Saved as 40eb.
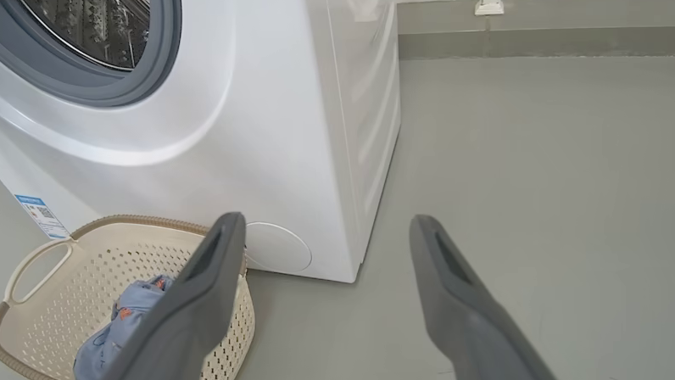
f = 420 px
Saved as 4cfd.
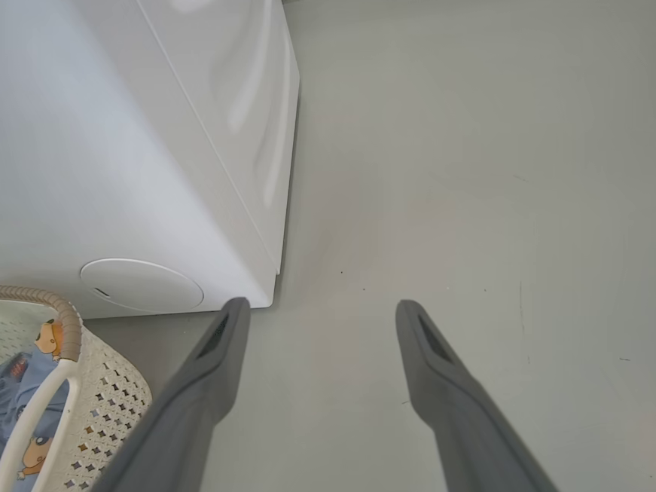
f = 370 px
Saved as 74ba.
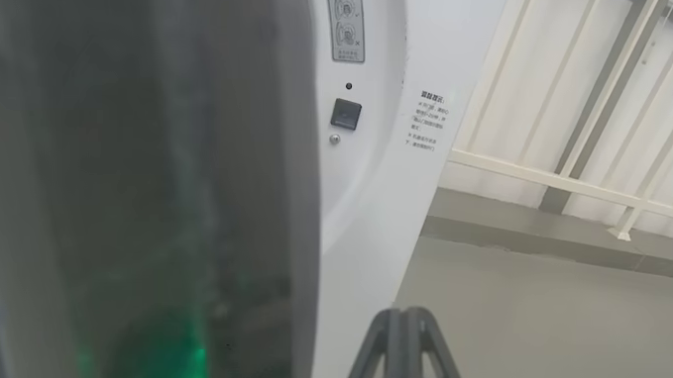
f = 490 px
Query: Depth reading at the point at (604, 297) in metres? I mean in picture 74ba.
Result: 1.284m
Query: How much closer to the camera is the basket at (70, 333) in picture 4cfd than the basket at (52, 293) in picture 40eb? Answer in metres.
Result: 0.287m
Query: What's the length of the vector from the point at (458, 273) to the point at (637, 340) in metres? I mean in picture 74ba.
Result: 0.489m
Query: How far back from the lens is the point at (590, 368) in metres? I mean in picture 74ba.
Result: 0.951m
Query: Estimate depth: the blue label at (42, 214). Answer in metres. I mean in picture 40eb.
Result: 0.686m
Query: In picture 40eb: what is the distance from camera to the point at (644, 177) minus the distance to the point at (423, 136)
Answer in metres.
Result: -0.168m
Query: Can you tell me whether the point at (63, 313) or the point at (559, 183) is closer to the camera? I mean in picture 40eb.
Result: the point at (63, 313)
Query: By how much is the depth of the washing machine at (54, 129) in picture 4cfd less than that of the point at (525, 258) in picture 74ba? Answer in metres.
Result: 1.213m
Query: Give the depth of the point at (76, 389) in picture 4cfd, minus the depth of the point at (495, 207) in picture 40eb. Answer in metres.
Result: -0.444m
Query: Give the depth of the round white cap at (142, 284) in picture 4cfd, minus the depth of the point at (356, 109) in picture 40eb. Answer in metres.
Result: -0.179m
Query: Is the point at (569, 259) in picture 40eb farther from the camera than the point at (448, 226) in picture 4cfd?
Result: yes
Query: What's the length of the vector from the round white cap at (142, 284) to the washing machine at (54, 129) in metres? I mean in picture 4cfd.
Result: 0.171m
